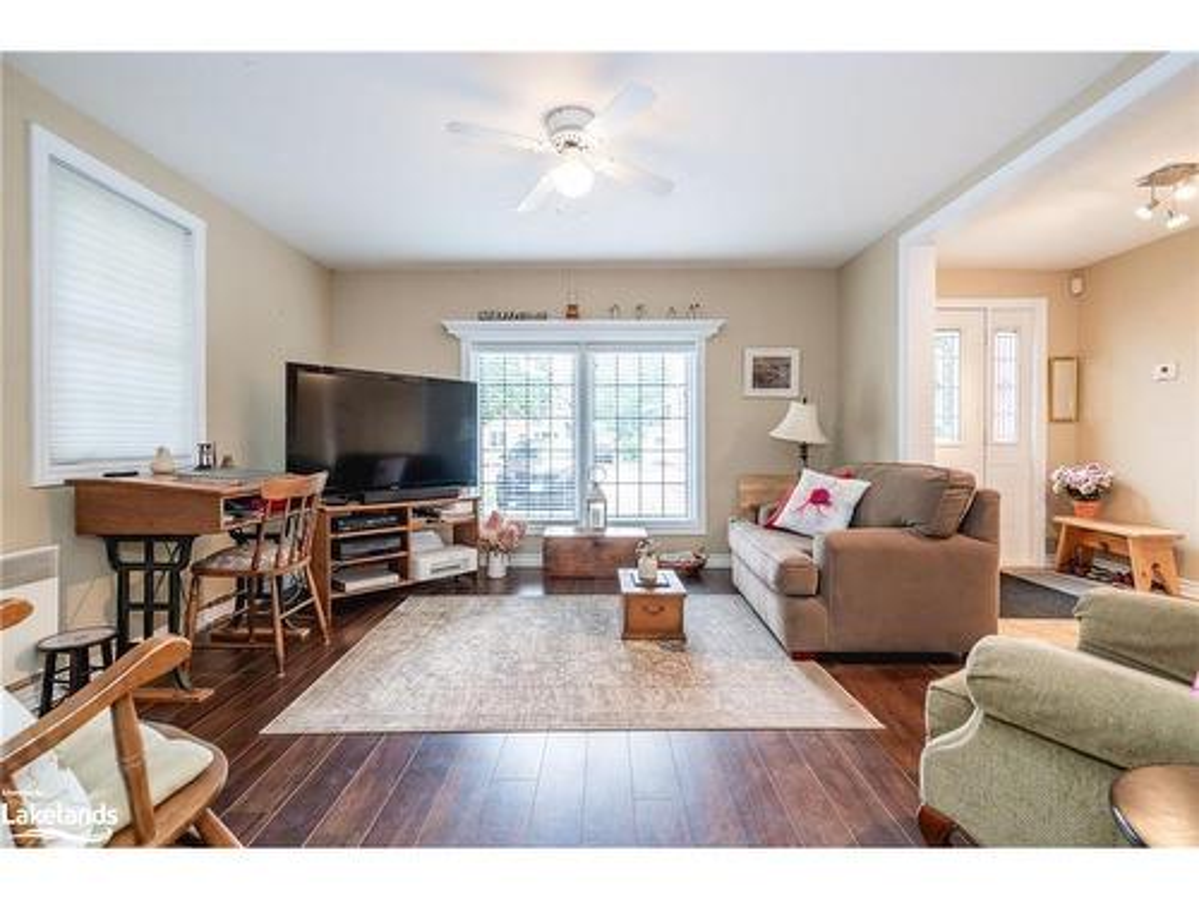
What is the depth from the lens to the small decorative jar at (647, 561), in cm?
296.7
